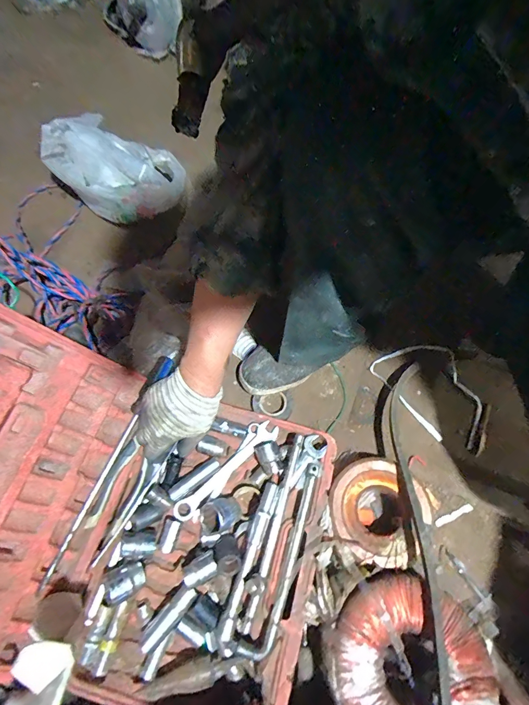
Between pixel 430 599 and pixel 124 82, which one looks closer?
pixel 430 599

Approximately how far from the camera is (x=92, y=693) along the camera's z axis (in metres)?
0.43

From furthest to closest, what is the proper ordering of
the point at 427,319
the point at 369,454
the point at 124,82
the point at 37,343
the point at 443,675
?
1. the point at 124,82
2. the point at 427,319
3. the point at 369,454
4. the point at 37,343
5. the point at 443,675

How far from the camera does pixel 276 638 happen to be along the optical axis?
0.44m

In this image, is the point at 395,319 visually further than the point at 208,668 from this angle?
Yes

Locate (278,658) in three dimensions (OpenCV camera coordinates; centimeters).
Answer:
(1.7, 38.0, 43.7)

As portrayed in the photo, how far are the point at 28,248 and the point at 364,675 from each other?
0.94 m

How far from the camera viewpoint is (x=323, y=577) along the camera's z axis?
44.7 centimetres

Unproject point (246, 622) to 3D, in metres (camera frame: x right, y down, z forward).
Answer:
(-0.022, 0.336, 0.438)

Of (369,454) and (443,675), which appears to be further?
(369,454)

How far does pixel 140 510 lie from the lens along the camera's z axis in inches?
19.38

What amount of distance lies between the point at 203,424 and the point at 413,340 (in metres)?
0.40

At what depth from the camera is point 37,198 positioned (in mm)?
823

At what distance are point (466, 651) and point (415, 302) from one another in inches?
19.07

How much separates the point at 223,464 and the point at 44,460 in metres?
0.24

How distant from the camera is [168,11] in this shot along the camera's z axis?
1002 mm

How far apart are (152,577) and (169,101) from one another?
4.363 feet

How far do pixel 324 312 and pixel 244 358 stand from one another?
0.26 metres

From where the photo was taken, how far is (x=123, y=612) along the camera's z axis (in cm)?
46.1

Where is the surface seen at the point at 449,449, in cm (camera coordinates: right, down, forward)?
(30.1, 15.8, 57.1)

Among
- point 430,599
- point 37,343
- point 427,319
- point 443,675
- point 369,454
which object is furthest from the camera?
point 427,319

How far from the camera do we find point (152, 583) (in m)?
0.47

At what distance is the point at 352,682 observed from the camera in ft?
1.26
